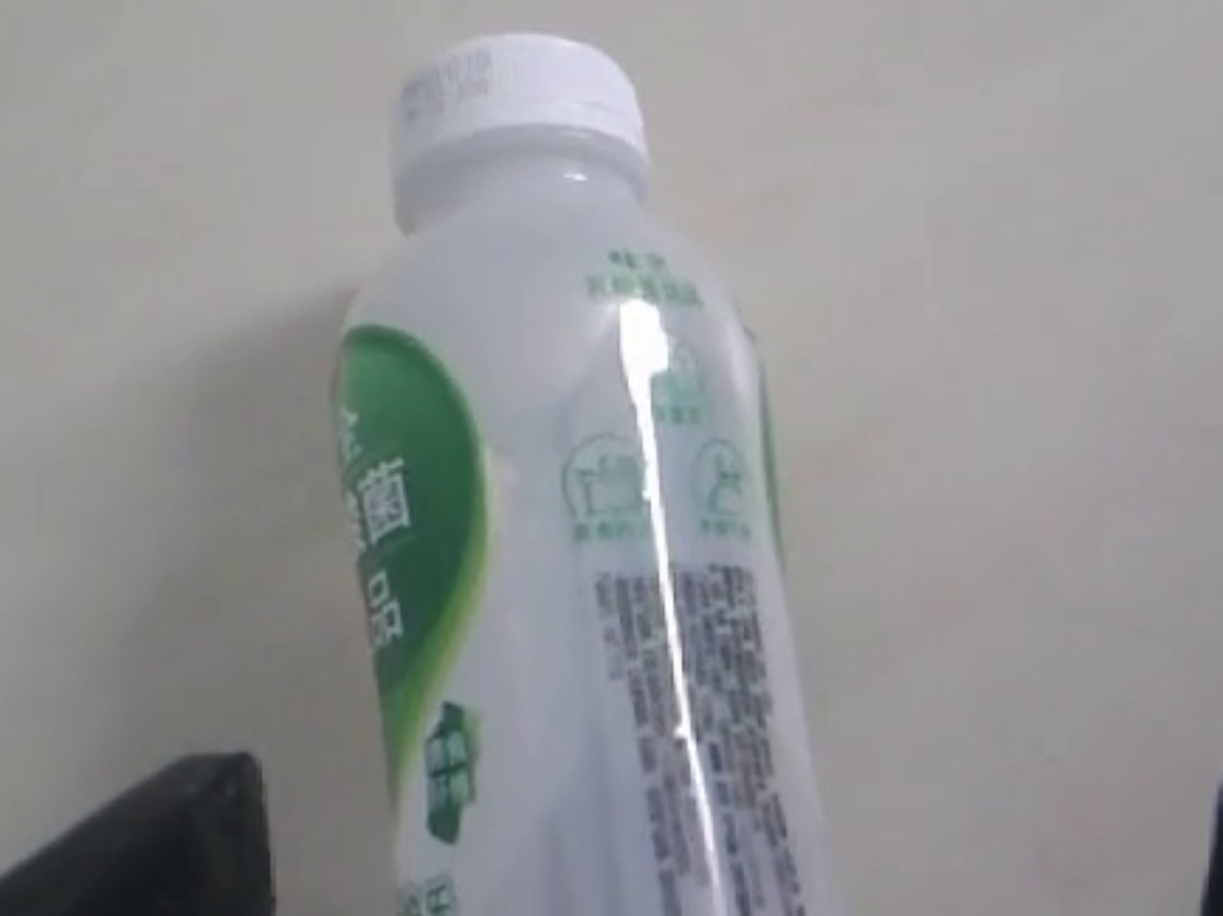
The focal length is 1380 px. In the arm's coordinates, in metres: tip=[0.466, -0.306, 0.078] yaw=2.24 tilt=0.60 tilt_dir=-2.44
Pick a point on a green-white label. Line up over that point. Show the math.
Green-white label: at (607, 675)
Where the gripper would land: (762, 859)
Offset right in the picture ≈ -0.019 m
Offset up in the picture ≈ 0.021 m
Picture right, in the arm's axes = (cos(yaw), sin(yaw)) = (cos(2.24), sin(2.24)) = (-0.620, 0.784)
Picture up, in the arm's axes = (-sin(yaw), cos(yaw)) = (-0.784, -0.620)
Move = offset right × picture right + offset up × picture up = -0.019 × (-0.620, 0.784) + 0.021 × (-0.784, -0.620) = (-0.005, -0.028) m
Goal = tip + move = (0.466, -0.306) + (-0.005, -0.028) = (0.461, -0.334) m
Length of the move = √((-0.005)² + (-0.028)²) = 0.028 m
Lined up to begin with (within 0.02 m)? 0.028 ≥ 0.02, so no
